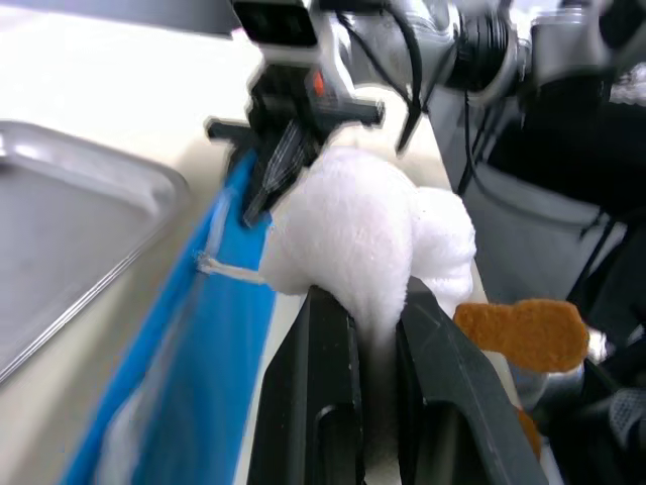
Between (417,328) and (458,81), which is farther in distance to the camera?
(458,81)

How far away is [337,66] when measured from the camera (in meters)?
0.226

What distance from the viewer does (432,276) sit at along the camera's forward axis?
3.68 inches

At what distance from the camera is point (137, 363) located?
110mm

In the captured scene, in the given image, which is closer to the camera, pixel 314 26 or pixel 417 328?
pixel 417 328

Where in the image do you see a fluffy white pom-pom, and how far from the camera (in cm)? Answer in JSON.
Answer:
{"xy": [362, 227], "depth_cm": 7.3}

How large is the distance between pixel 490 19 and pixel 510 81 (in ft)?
0.159

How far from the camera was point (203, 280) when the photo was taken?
5.76 inches

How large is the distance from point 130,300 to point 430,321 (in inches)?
8.40

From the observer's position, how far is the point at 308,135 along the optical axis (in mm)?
226

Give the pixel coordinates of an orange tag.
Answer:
(524, 334)

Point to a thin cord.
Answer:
[233,271]

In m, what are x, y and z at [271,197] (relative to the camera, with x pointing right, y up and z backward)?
(-0.026, 0.021, -0.195)

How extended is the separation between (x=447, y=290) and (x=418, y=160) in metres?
0.338

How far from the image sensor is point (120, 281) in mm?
243

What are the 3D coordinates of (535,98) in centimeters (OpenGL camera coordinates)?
(16.9, 11.3, -31.3)

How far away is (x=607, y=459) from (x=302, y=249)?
31.2 cm

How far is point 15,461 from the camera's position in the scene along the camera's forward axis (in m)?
0.167

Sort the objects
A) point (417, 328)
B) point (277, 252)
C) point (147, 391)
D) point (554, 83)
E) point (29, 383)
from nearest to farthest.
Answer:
point (417, 328) < point (277, 252) < point (147, 391) < point (29, 383) < point (554, 83)

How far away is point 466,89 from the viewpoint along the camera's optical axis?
0.323 m
